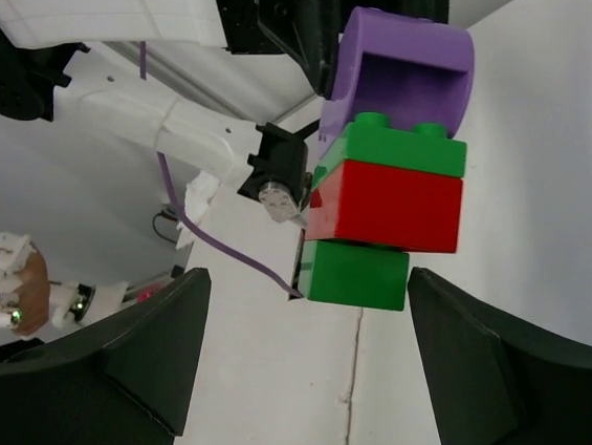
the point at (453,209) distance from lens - 10.0 cm.
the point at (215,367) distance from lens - 63.6 cm.
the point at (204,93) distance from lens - 78.9 cm.
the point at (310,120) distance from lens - 74.2 cm.
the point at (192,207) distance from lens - 99.2 cm.
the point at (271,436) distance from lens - 47.8 cm.
